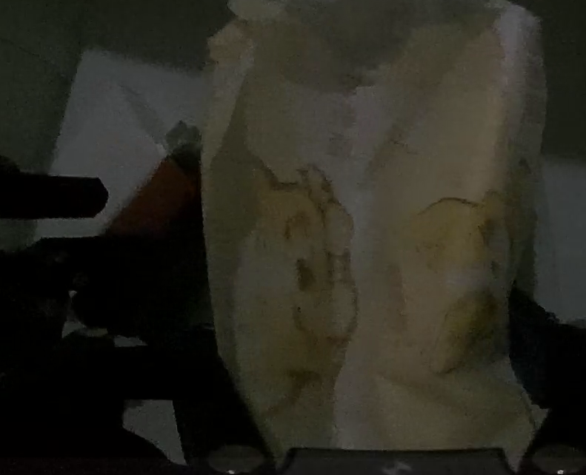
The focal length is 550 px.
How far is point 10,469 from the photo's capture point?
6.0 centimetres

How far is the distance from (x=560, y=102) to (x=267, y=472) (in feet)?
0.63

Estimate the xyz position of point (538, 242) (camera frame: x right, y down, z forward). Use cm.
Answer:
(9.5, 0.3, 20.0)

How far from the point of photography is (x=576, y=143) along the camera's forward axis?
194 mm

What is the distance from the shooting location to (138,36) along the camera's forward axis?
0.28 metres

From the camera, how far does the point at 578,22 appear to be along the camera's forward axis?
7.53 inches

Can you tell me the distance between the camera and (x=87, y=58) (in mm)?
295

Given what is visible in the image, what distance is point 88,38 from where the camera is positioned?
296 millimetres

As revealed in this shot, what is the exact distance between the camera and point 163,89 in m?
0.27

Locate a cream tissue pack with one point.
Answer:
(373, 189)

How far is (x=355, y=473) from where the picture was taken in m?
0.06

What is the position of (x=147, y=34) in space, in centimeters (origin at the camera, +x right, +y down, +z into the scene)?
(-8.2, -10.5, 27.6)

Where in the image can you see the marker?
(158, 189)
